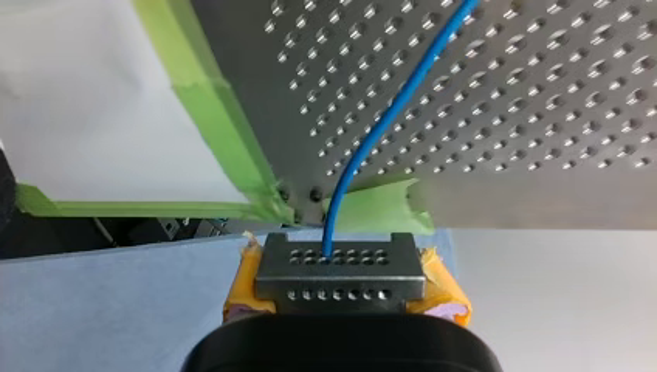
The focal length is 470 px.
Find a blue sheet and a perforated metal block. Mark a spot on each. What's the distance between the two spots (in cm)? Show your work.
Blue sheet: pixel (116, 309), depth ≈ 50.9 cm
Perforated metal block: pixel (341, 268), depth ≈ 11.4 cm
Gap in the image plane ≈ 25.6 cm
Depth gap = 50.9 − 11.4 = 39.5 cm
Total distance = √(gap in the image plane² + depth gap²) = √(25.6² + 39.5²) = 47.1 cm
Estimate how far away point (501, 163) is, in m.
0.312
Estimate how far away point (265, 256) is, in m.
0.120
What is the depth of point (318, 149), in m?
0.339
